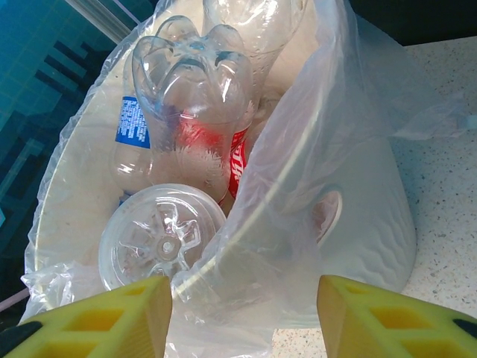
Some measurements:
<question>Is pulling the red label at x=237, y=158 to the left in the photo a way to move it away from the white bottle at x=131, y=156? Return JSON.</question>
<answer>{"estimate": "no"}</answer>
<question>If the white bottle at x=131, y=156 were pushed straight away from the red label at x=237, y=158, which way would it move from the camera's view, right or left? Return JSON.</question>
<answer>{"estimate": "left"}</answer>
